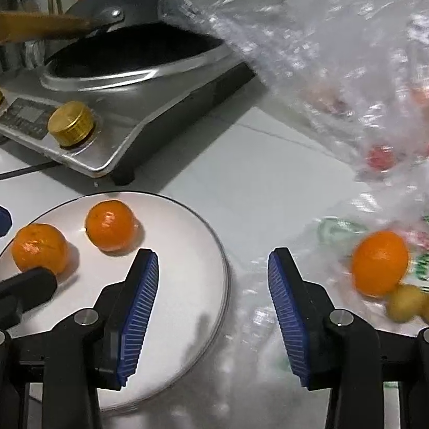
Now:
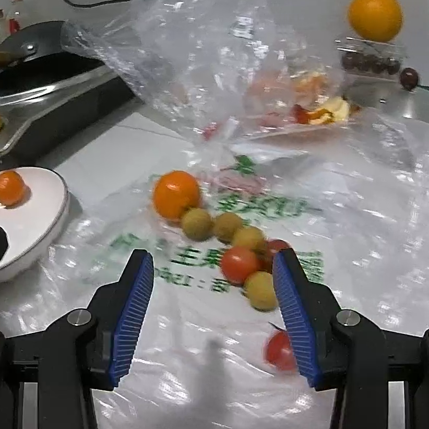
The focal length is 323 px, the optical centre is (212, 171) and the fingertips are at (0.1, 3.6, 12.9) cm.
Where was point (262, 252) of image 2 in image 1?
out of view
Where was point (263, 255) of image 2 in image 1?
out of view
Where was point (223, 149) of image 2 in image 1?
[424, 196]
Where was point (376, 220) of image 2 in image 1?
out of view
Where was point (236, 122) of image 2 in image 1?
out of view
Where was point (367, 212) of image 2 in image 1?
out of view
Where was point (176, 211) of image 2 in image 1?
[383, 287]
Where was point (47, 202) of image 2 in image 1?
[187, 257]
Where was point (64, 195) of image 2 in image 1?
[218, 251]
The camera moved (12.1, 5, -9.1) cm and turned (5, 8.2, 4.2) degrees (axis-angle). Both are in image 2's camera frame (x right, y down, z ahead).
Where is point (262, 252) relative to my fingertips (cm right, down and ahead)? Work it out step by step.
Same point in image 1: out of view, so can't triangulate
Estimated depth ~ 22.5 cm
Right of the camera ~ 3.6 cm
Down from the camera ~ 5.8 cm
Offset = (right, down, depth) - fingertips = (3.6, 5.8, 22.5) - (0.1, 3.6, 12.9) = (3.5, 2.2, 9.6) cm
Is that point where the fingertips would close? no
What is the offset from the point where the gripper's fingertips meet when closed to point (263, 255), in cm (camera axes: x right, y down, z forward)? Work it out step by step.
Same point in image 1: out of view, so can't triangulate
Estimated depth ~ 22.3 cm
Right of the camera ~ 3.7 cm
Down from the camera ~ 6.0 cm
Offset = (right, down, depth) - fingertips = (3.7, 6.0, 22.3) - (0.1, 3.6, 12.9) = (3.6, 2.4, 9.4) cm
Is that point where the fingertips would close? no
